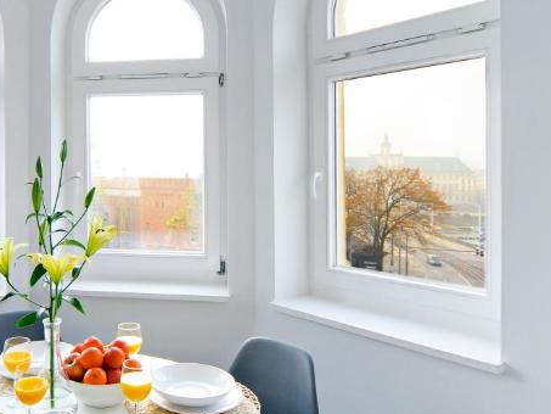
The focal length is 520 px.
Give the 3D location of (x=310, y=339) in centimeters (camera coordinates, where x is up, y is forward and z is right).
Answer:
(-55, 230, 12)

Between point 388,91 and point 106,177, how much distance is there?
4.61 feet

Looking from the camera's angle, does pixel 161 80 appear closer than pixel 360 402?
No

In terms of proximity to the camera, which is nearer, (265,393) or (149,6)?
(265,393)

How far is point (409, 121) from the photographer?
2.30 metres

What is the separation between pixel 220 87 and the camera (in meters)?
2.66

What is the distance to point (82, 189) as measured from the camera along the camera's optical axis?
8.60ft

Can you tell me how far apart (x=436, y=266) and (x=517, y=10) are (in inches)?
37.2

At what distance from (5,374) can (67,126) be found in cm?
147

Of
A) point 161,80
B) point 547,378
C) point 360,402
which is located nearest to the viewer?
point 547,378

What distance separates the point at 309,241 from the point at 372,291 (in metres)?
0.37

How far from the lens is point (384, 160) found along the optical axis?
2376mm

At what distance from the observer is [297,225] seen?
254cm

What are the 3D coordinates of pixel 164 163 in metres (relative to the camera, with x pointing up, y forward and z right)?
(0.23, 2.69, -0.59)

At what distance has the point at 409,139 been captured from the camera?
7.57 ft

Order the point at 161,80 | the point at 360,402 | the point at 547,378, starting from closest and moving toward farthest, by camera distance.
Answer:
the point at 547,378
the point at 360,402
the point at 161,80

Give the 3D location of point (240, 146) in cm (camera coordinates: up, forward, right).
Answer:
(28, 251, -18)

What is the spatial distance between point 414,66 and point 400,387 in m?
1.21

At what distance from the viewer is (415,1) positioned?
2.25m

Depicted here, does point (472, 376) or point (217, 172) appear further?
point (217, 172)

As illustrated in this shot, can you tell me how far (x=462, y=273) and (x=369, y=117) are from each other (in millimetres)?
730

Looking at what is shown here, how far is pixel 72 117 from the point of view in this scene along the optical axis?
260 centimetres

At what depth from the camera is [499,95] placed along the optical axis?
2033 millimetres
